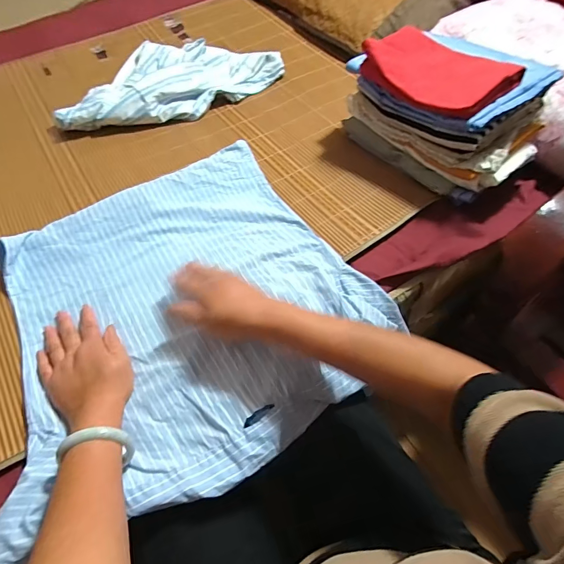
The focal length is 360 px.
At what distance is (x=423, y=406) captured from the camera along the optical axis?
0.368 metres

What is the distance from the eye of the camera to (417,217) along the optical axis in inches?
23.79

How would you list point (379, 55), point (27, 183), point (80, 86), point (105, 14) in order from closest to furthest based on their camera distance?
1. point (379, 55)
2. point (27, 183)
3. point (80, 86)
4. point (105, 14)

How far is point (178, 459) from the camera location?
416mm

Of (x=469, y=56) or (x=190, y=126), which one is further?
(x=190, y=126)

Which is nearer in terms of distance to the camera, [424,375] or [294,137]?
[424,375]

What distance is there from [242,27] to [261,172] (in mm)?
613

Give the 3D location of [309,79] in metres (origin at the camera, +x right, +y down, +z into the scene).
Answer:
(0.067, -0.487, 0.875)

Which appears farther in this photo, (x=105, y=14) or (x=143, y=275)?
(x=105, y=14)

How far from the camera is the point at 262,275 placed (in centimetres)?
54.5

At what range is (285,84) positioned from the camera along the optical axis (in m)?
0.867

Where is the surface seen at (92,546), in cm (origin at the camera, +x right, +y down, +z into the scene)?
(-15.4, 21.4, 29.4)

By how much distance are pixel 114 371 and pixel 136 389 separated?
0.037 m

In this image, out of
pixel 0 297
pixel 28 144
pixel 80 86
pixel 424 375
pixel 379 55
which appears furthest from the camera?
pixel 80 86

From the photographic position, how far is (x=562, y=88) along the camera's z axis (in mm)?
622

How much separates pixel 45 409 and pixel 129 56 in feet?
2.869

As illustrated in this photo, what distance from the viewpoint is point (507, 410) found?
284 mm

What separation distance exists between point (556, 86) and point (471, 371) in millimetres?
596

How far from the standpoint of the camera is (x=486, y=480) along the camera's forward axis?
280 mm

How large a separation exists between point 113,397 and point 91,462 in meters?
0.087

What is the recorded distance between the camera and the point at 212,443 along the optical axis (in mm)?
423

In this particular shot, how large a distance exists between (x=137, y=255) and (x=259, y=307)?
255 mm

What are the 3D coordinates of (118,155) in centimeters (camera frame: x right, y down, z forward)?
(-32.3, -25.1, 71.9)
